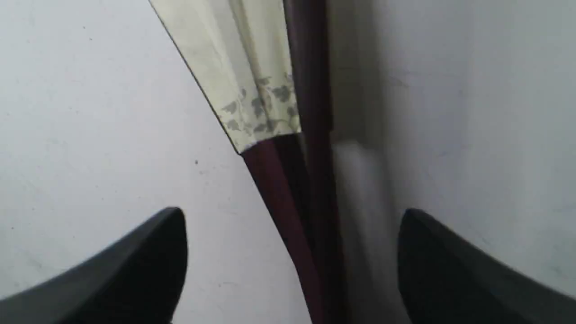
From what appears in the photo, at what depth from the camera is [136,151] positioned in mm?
228

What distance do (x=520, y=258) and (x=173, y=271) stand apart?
114 mm

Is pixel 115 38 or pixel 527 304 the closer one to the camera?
pixel 527 304

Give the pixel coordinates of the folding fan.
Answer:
[252,81]

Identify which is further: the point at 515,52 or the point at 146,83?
the point at 146,83

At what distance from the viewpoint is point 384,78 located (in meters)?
0.150

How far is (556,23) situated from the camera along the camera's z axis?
12.0 cm

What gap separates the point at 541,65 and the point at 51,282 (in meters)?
0.139

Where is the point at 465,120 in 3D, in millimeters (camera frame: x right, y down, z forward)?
(60, -6, 139)

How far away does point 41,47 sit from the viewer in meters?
0.252

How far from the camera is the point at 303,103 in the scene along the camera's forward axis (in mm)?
148

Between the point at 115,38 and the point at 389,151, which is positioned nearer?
the point at 389,151

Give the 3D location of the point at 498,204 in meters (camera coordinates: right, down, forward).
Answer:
(0.071, 0.022, 0.139)

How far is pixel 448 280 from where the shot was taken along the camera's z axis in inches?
3.39

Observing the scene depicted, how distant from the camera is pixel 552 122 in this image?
0.126 metres

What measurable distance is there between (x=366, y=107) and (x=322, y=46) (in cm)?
2.9

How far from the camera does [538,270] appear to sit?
13.7cm

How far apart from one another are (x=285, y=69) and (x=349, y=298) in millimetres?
102
